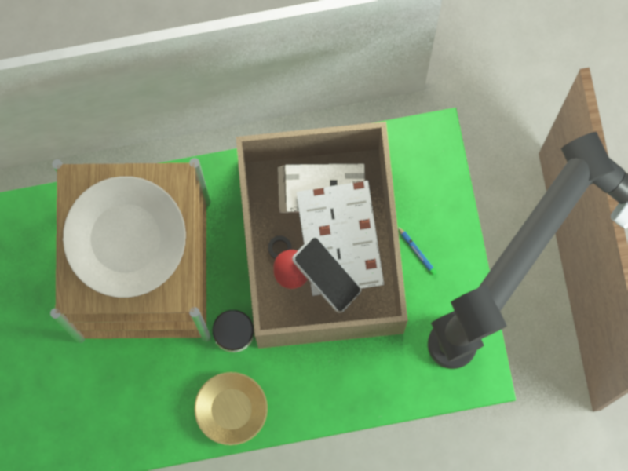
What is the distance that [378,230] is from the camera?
4446 millimetres

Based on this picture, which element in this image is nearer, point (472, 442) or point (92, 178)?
point (92, 178)

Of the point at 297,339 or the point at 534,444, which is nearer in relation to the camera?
the point at 297,339

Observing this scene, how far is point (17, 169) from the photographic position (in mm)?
5253

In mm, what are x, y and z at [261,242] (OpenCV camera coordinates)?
(-108, 14, 4443)

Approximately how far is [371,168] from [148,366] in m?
0.62

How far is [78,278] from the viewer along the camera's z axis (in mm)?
4018

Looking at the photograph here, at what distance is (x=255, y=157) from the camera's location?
4427mm

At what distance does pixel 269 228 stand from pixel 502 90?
1057 mm

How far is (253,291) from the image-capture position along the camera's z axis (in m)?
4.21

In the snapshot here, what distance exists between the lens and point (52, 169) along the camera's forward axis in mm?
5253

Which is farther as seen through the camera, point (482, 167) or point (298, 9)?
point (482, 167)

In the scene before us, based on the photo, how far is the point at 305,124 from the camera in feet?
17.28

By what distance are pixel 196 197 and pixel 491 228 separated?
4.064ft

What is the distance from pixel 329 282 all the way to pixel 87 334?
533 millimetres

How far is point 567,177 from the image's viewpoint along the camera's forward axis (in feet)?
13.57

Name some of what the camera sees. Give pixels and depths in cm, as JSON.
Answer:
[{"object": "plate", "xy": [124, 236], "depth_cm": 402.6}, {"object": "phone", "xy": [326, 274], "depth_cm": 424.1}]

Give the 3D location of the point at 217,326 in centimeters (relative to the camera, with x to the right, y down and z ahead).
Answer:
(-19.7, 18.5, 438.3)
